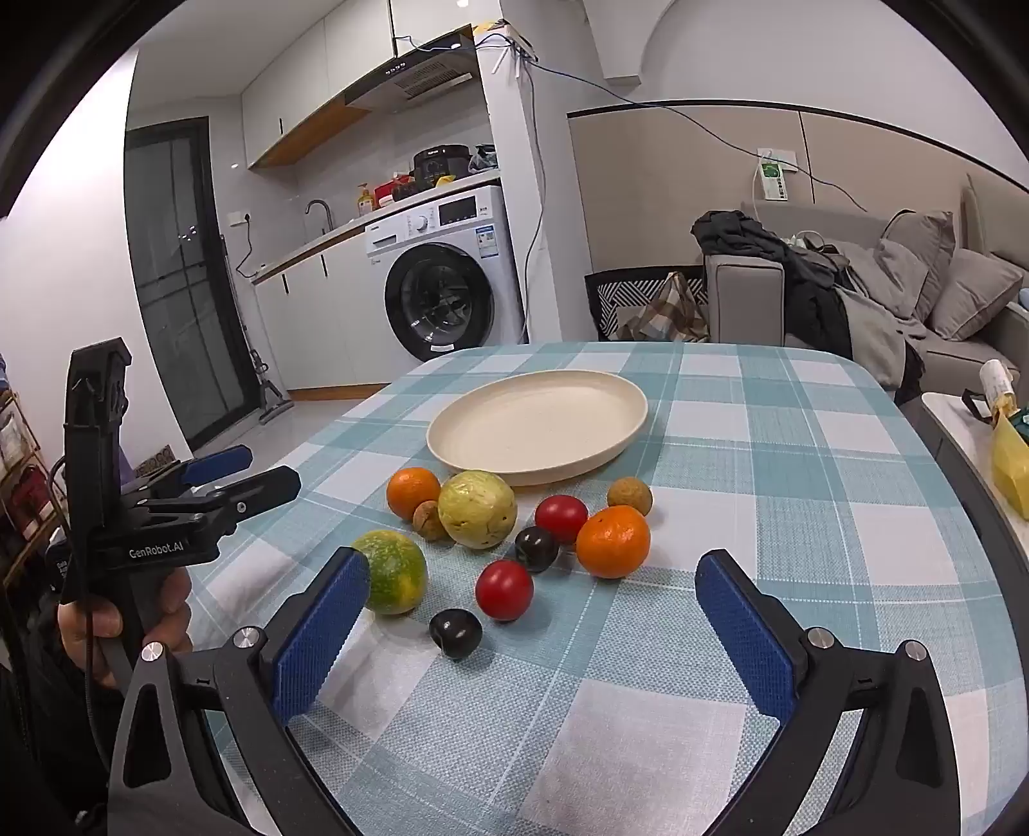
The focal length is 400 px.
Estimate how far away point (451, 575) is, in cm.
22.4
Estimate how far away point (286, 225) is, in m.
2.014
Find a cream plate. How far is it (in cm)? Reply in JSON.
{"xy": [537, 427], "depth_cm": 36.7}
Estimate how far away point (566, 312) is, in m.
1.410
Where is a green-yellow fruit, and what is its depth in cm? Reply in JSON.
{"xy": [398, 567], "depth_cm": 18.4}
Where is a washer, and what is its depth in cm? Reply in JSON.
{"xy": [441, 256], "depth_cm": 128.2}
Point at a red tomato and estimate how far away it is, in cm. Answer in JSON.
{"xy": [505, 588], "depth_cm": 17.7}
